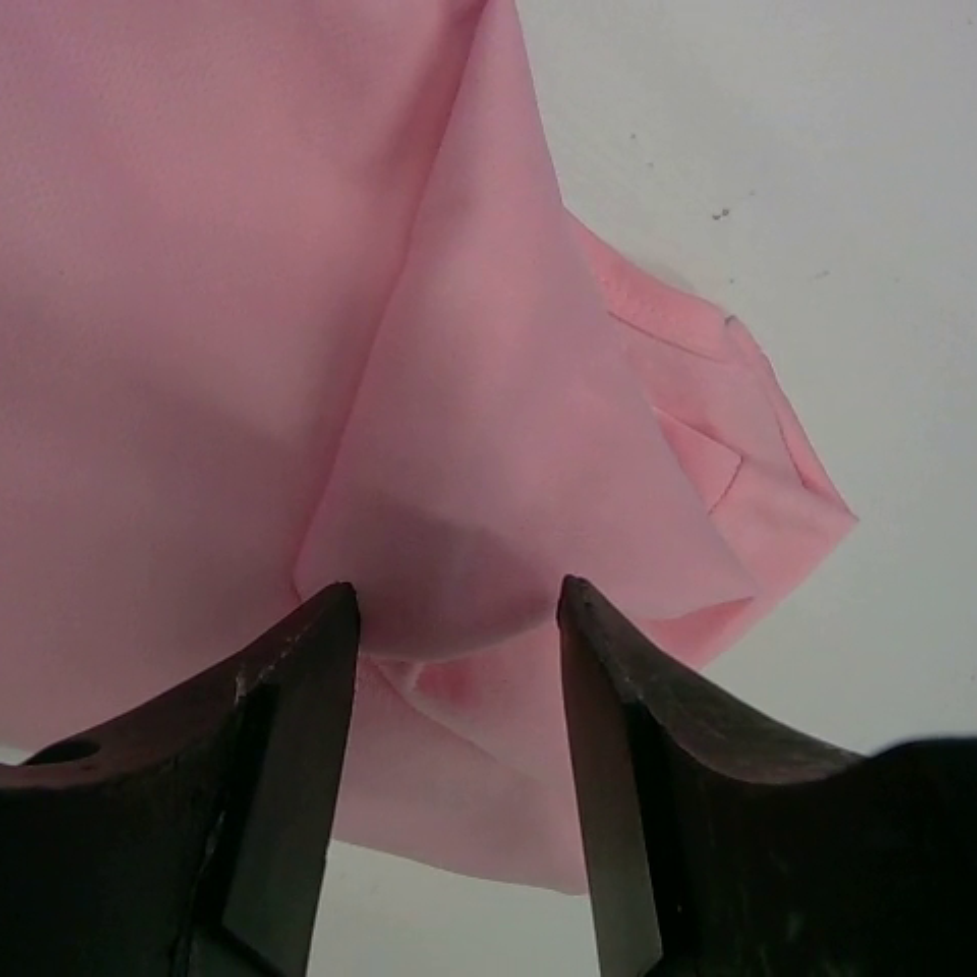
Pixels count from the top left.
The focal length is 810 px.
- What distance is the pink cloth located at (452, 552) from the robot's fingertips?
- 3.6 cm.
